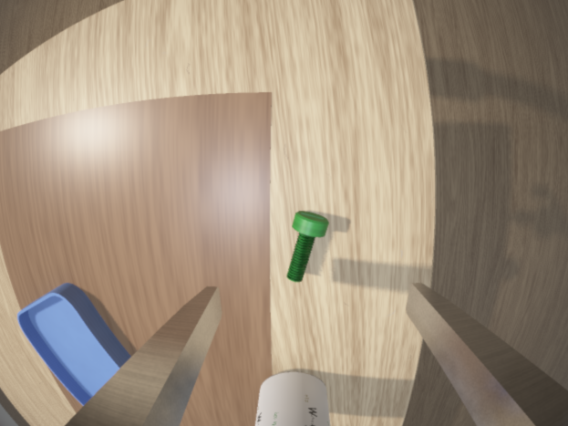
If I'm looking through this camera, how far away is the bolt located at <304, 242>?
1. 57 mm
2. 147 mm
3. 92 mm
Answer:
2. 147 mm
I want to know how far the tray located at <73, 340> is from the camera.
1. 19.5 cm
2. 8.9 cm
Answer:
1. 19.5 cm
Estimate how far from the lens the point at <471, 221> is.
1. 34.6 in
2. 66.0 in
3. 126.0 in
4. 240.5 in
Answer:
1. 34.6 in
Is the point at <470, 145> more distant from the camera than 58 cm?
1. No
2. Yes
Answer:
2. Yes
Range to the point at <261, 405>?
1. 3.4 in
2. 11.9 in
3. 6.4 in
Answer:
3. 6.4 in
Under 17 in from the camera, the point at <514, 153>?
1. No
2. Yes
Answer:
1. No
